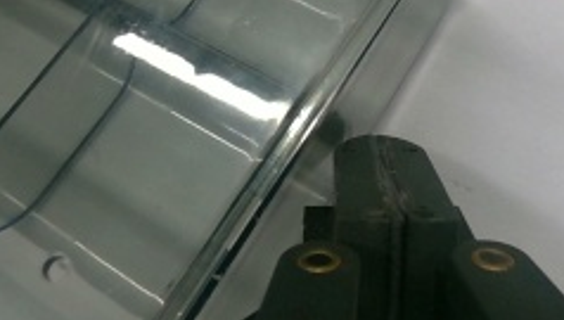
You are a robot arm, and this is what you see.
**I'm checking: the surface at (532, 311) further than 8 cm from the camera?**
no

**I'm checking: the surface at (439, 69) further than 19 cm from the camera?**
no

**I'm checking: the surface at (430, 235) further than 12 cm from the camera?**
no

**I'm checking: the surface at (413, 245) further than 4 cm from the camera?**
yes

**I'm checking: the surface at (522, 126) further than 30 cm from the camera?**
no

